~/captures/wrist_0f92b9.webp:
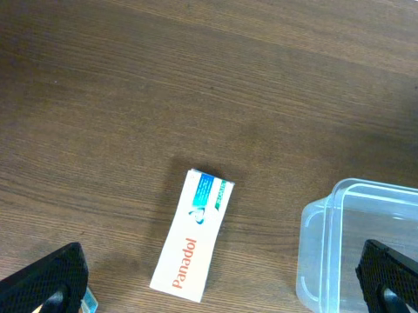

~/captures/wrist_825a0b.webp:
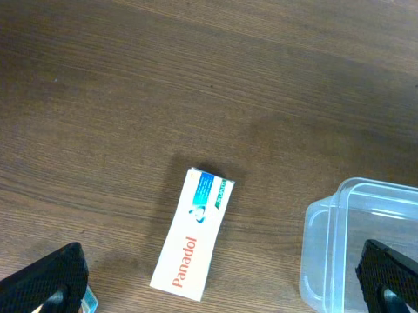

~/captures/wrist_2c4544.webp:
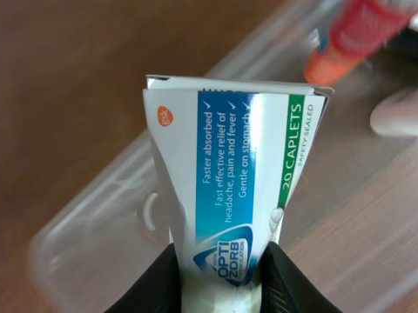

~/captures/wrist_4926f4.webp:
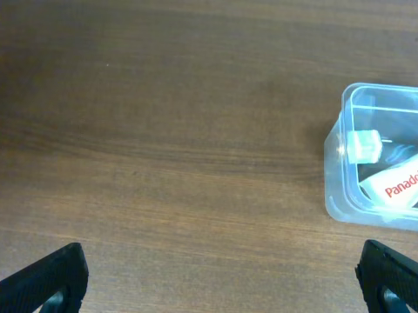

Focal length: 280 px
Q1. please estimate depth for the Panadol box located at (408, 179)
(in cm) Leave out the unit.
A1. 29.9

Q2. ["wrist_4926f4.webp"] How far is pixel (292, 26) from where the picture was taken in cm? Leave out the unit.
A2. 45.2

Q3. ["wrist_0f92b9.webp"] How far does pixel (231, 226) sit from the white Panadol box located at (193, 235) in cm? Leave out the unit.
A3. 5.5

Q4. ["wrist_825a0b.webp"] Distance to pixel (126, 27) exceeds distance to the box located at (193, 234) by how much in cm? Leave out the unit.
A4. 9.5

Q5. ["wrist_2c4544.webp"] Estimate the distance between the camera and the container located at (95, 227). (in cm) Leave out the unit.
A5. 24.7

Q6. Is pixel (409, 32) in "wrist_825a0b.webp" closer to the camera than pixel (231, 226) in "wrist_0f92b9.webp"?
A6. No

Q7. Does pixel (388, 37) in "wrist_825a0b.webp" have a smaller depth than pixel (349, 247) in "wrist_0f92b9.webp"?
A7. No

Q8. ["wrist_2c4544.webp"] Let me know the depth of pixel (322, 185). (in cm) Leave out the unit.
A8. 22.3

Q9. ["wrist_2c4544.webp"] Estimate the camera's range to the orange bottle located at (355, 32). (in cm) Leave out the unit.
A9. 13.6

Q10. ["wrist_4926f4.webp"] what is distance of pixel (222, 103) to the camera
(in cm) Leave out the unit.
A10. 39.4

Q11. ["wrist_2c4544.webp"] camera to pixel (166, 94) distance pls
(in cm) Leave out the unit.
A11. 6.7

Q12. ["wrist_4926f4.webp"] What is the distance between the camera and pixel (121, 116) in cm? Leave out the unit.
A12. 39.2

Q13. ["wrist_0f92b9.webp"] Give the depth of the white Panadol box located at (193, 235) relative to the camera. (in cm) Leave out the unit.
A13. 28.2

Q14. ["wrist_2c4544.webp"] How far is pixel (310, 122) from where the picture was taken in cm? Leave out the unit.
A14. 6.8

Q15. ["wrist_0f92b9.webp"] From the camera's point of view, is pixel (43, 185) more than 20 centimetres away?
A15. Yes

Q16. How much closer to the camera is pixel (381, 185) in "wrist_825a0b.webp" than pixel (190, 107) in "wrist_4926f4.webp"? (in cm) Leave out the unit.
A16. 15.9

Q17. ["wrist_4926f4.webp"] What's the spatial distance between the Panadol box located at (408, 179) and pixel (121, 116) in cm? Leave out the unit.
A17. 36.1

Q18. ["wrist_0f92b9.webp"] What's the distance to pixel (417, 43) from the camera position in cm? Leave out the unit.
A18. 41.7

